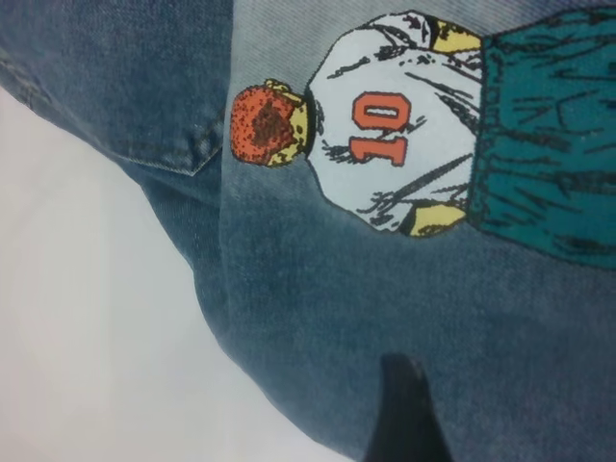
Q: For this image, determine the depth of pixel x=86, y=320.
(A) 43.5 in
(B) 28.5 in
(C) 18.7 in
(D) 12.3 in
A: D
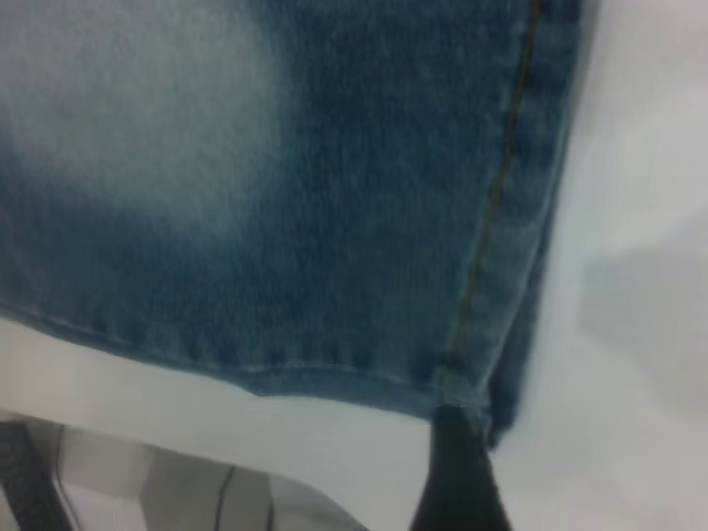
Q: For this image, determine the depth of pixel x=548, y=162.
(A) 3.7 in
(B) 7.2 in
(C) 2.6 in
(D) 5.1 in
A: B
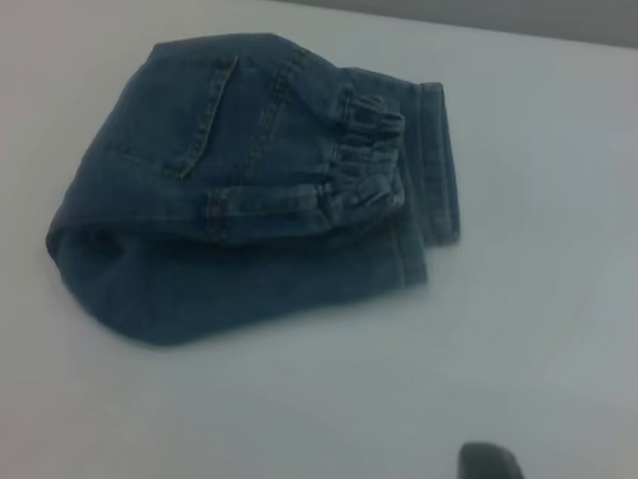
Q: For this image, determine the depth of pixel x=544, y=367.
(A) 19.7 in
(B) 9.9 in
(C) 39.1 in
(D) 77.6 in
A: A
